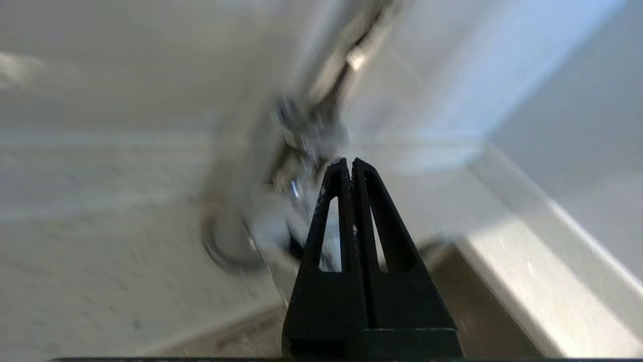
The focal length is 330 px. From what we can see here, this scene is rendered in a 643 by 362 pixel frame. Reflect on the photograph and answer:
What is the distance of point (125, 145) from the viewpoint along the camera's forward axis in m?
0.23

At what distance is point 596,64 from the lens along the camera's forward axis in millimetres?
400

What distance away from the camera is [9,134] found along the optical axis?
188mm

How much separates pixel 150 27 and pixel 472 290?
382 mm

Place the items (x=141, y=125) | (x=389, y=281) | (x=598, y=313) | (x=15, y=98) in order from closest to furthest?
1. (x=389, y=281)
2. (x=15, y=98)
3. (x=141, y=125)
4. (x=598, y=313)

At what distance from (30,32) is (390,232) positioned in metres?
0.20

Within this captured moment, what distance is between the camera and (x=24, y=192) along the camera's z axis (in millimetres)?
203

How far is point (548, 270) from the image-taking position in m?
0.41

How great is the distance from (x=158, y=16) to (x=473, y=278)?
37.6 centimetres

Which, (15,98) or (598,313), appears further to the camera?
(598,313)

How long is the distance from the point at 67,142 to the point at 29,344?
0.384ft

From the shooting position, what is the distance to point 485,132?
0.49 m

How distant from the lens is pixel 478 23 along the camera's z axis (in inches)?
12.87

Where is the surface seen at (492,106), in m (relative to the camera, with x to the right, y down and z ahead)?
(0.241, -0.113, 0.462)

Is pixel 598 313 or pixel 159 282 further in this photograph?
pixel 598 313

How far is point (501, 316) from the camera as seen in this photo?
342 millimetres

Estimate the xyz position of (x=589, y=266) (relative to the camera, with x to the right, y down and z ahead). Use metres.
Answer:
(0.345, 0.105, 0.418)
